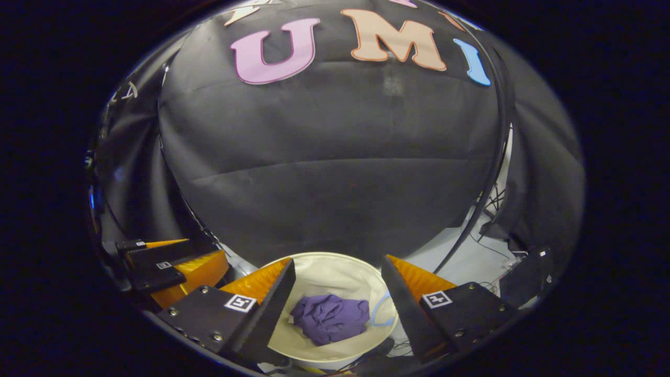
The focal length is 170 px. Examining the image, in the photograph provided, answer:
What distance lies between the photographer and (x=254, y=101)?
1.133 feet

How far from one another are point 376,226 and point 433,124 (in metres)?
0.418

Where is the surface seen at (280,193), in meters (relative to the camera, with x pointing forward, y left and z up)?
(0.453, 0.156, -0.003)

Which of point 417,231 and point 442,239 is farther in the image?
point 442,239

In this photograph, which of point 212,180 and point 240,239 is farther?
point 240,239

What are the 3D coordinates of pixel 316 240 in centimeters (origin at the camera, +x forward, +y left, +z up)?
(53.9, 6.5, -18.2)

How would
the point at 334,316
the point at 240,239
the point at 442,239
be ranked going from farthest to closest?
the point at 442,239 → the point at 240,239 → the point at 334,316

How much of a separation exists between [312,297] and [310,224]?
0.280 metres

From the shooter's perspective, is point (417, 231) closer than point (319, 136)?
No

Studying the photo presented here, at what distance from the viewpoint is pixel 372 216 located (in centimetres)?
51.6

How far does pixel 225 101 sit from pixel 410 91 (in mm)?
529

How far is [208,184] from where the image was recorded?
423 millimetres

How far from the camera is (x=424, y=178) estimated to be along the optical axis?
0.478 m

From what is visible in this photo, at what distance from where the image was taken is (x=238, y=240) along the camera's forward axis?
53.9 cm

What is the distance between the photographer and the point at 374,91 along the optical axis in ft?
1.180

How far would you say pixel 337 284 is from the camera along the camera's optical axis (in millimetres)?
394

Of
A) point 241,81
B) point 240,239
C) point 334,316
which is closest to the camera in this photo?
point 241,81

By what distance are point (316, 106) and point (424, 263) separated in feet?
3.861

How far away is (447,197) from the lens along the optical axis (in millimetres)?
525

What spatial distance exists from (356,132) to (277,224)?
387mm

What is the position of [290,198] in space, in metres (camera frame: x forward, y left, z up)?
(0.463, 0.129, -0.020)

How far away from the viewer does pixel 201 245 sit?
53.4 centimetres

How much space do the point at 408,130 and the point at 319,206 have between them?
36.0 centimetres
